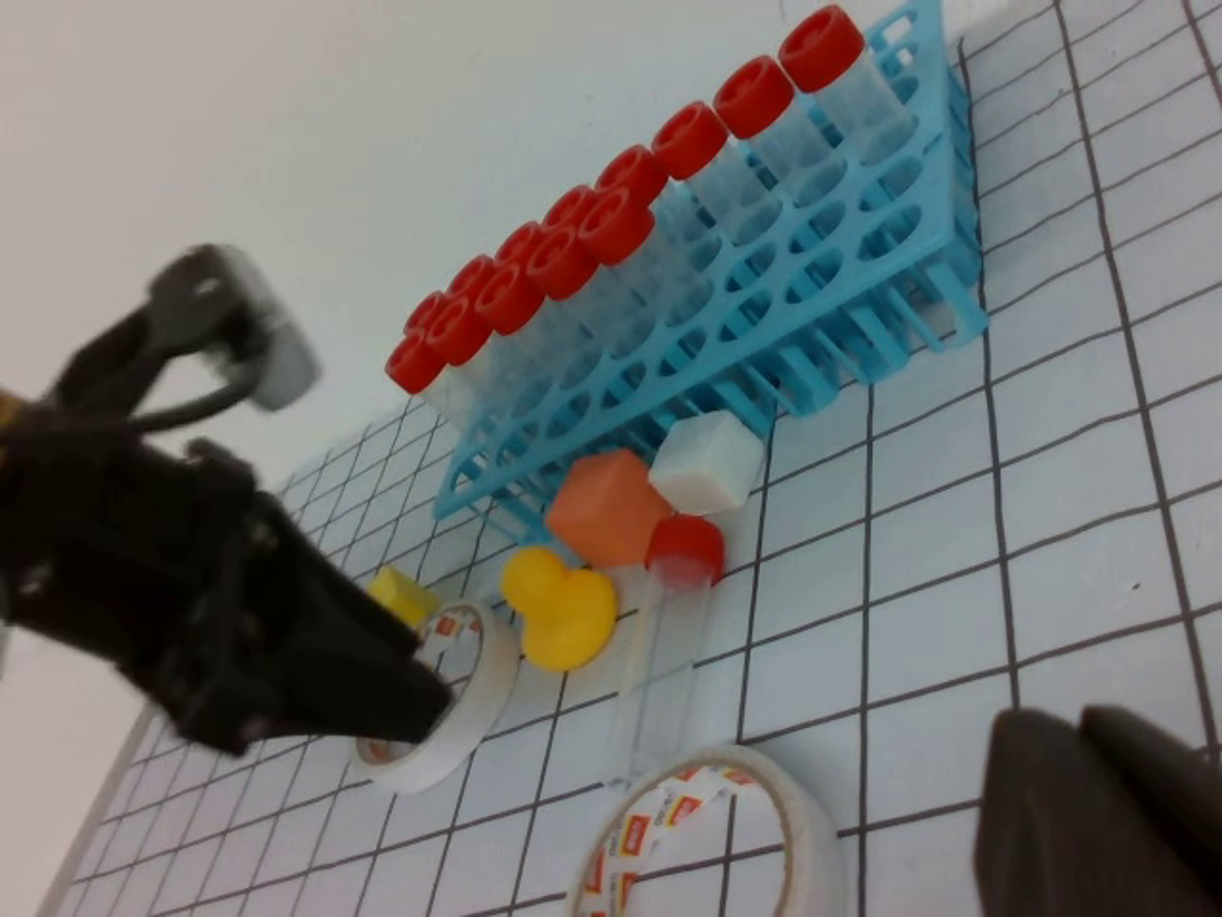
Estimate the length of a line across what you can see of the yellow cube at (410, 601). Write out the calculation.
Real span ≈ 3.3 cm
Endpoints: (377, 574), (429, 616)
Apparent span = √((429 - 377)² + (616 - 574)²) = 67 px
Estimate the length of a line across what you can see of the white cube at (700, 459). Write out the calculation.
Real span ≈ 3.9 cm
Endpoints: (663, 443), (755, 484)
Apparent span = √((755 - 663)² + (484 - 443)²) = 101 px
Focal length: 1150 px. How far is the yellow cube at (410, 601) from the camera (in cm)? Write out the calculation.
Depth = focal length × real span / apparent span = 1150 × 3.3 / 67 = 56.6 cm
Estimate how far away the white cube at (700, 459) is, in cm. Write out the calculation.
Depth = focal length × real span / apparent span = 1150 × 3.9 / 101 = 44.4 cm
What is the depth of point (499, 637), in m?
0.479
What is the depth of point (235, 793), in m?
0.594
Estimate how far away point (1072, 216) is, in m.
0.410
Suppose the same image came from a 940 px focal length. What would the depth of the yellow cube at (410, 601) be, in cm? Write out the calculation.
Depth = focal length × real span / apparent span = 940 × 3.3 / 67 = 46.3 cm
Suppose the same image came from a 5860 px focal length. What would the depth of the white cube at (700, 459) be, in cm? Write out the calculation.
Depth = focal length × real span / apparent span = 5860 × 3.9 / 101 = 226.3 cm
